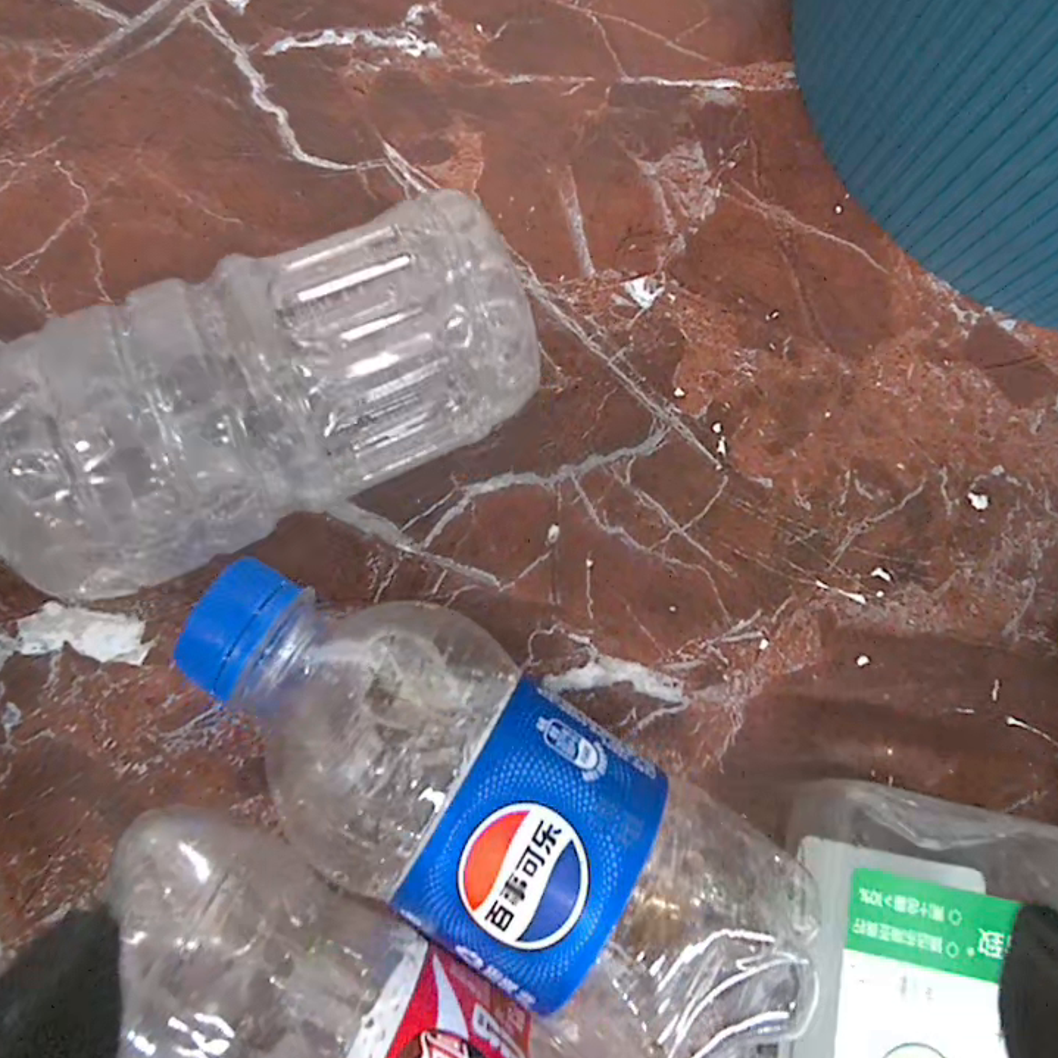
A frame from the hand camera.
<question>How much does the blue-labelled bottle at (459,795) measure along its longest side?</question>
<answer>0.156 m</answer>
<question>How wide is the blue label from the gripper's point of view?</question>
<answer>0.042 m</answer>
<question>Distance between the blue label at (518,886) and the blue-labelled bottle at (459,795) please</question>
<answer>0.021 m</answer>
